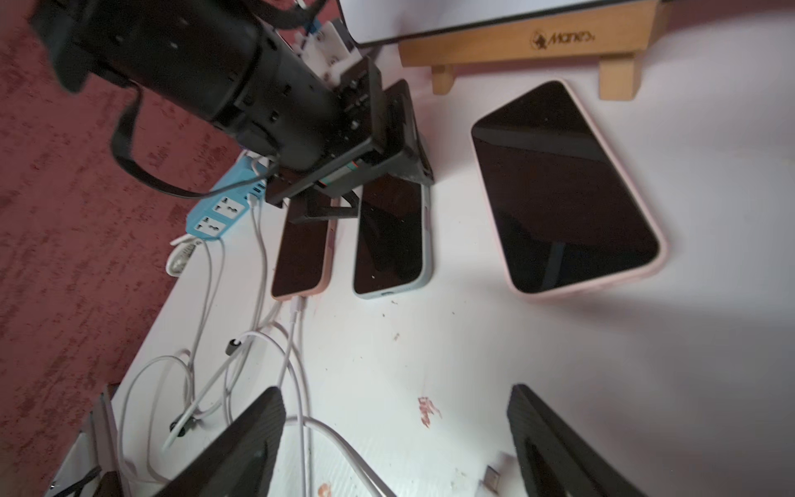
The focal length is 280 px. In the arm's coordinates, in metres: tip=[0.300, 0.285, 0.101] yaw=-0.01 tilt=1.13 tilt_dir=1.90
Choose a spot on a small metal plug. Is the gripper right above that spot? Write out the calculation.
Small metal plug: pixel (494, 476)
Going straight down, the gripper lands at: (481, 415)
Error right in the picture ≈ 0.002 m
Error up in the picture ≈ -0.025 m
Picture right, in the arm's axes = (cos(yaw), sin(yaw)) = (cos(-0.01), sin(-0.01)) = (1.000, -0.010)
Picture up, in the arm's axes = (-sin(yaw), cos(yaw)) = (0.010, 1.000)
Move = error right × picture right + error up × picture up = 0.002 × (1.000, -0.010) + (-0.025) × (0.010, 1.000) = (0.002, -0.025) m
New position = tip + move = (0.300, 0.285) + (0.002, -0.025) = (0.302, 0.260) m
Length of the move = √(0.002² + (-0.025)²) = 0.025 m
Lined up (within 0.02 m)? 0.025 ≥ 0.02, so no
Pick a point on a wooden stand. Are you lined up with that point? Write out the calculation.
Wooden stand: pixel (533, 43)
Going straight down, the gripper lands at: (481, 415)
Error right in the picture ≈ 0.081 m
Error up in the picture ≈ 0.182 m
Picture right, in the arm's axes = (cos(yaw), sin(yaw)) = (cos(-0.01), sin(-0.01)) = (1.000, -0.010)
Picture up, in the arm's axes = (-sin(yaw), cos(yaw)) = (0.010, 1.000)
Move = error right × picture right + error up × picture up = 0.081 × (1.000, -0.010) + 0.182 × (0.010, 1.000) = (0.083, 0.181) m
New position = tip + move = (0.300, 0.285) + (0.083, 0.181) = (0.383, 0.466) m
Length of the move = √(0.083² + 0.181²) = 0.199 m
Lined up (within 0.02 m)? 0.199 ≥ 0.02, so no
